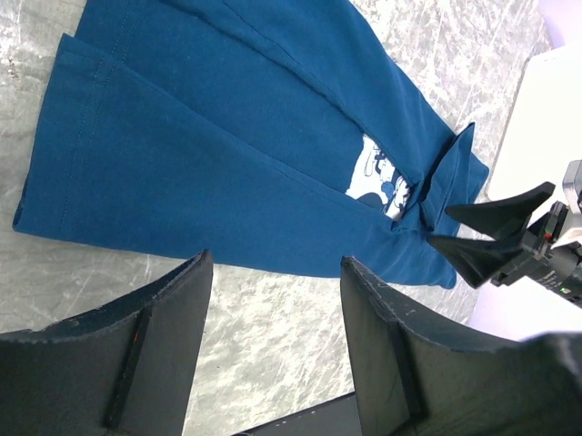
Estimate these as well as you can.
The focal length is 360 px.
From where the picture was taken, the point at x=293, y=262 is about 34.4 cm away.
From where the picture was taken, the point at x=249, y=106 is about 26.9 cm away.
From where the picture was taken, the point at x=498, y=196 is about 66.3 cm away.
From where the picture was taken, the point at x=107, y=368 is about 6.6 cm away.
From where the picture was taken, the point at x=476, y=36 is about 49.9 cm away.
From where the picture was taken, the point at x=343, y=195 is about 36.8 cm away.
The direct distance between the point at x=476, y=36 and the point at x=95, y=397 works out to 60.4 cm.
